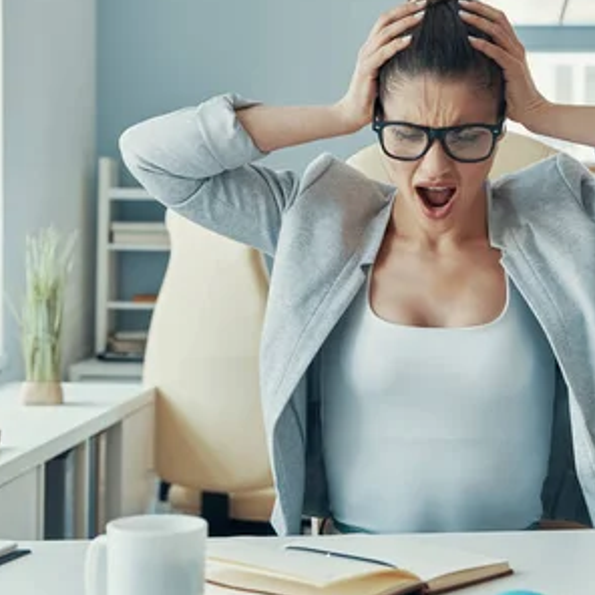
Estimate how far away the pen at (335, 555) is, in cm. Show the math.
Edges: (286, 545), (394, 565)
Physical span across the line of sight ≈ 9.9 cm
Span in pixels = √((394 - 286)² + (565 - 545)²) = 110 px
Focal length ≈ 1340 px
Distance from the camera = focal length × physical span / span in pixels = 1340 × 9.9 / 110 = 120.6 cm
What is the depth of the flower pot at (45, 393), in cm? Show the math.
Edges: (21, 393), (63, 393)
Physical span across the line of sight ≈ 9.3 cm
Span in pixels = 63 - 21 = 42 px
Distance from the camera = focal length × physical span / span in pixels = 1340 × 9.3 / 42 = 296.7 cm
